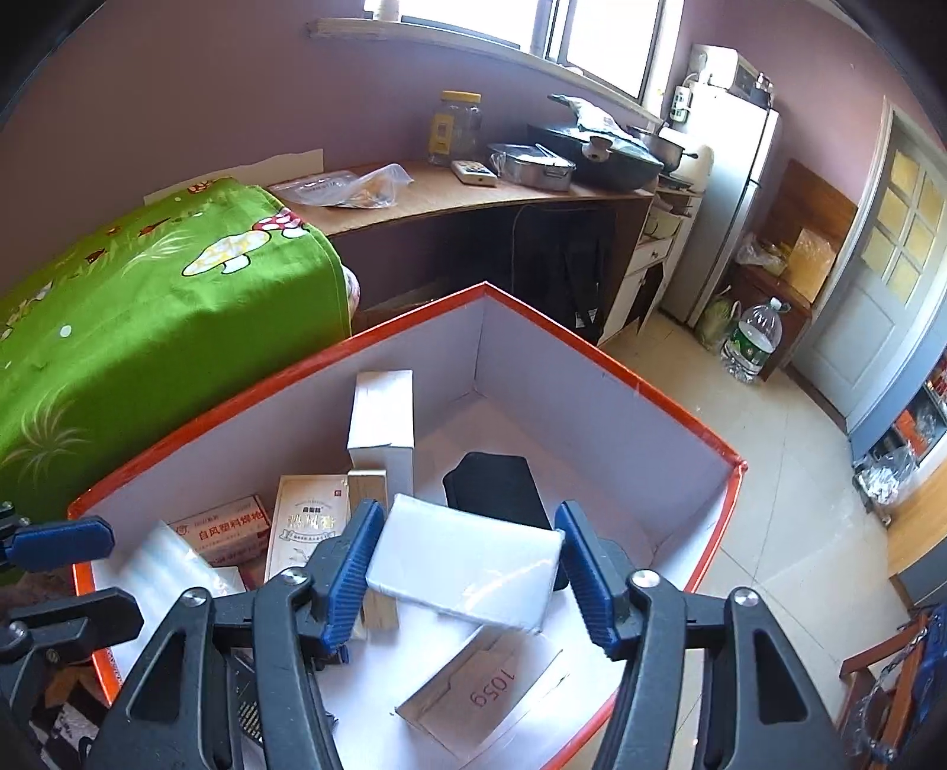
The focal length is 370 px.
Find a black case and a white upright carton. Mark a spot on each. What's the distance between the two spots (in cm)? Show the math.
Black case: at (495, 489), depth ≈ 22.9 cm
White upright carton: at (381, 422), depth ≈ 20.1 cm
Offset in the image plane ≈ 7.9 cm
Depth offset = 22.9 - 20.1 = 2.8 cm
Distance = √(offset in the image plane² + depth offset²) = √(7.9² + 2.8²) = 8.4 cm
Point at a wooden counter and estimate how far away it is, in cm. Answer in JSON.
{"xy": [473, 195], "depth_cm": 43.7}
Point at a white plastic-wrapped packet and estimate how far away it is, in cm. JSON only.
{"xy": [467, 562], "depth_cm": 8.7}
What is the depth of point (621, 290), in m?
1.054
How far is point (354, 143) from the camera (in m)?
0.499
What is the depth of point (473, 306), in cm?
26.9
